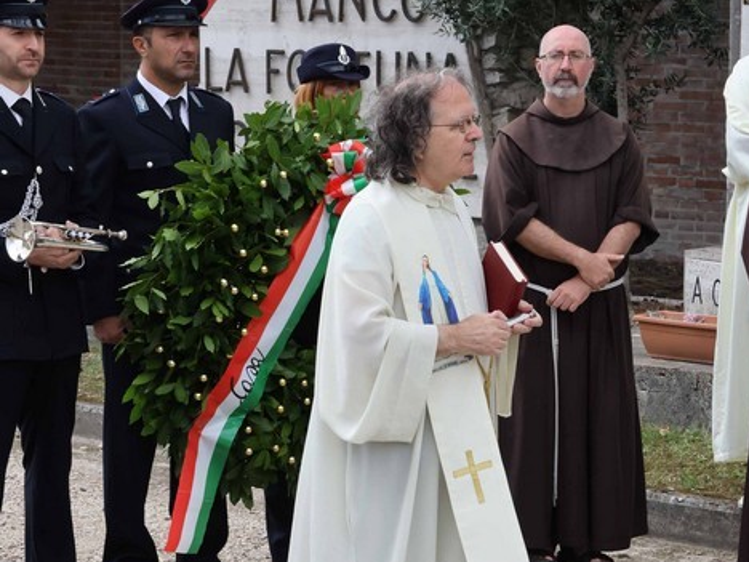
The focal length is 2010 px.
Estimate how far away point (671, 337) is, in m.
9.99
